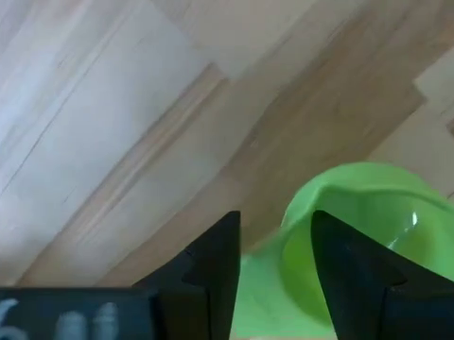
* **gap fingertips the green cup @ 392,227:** 4.0 cm
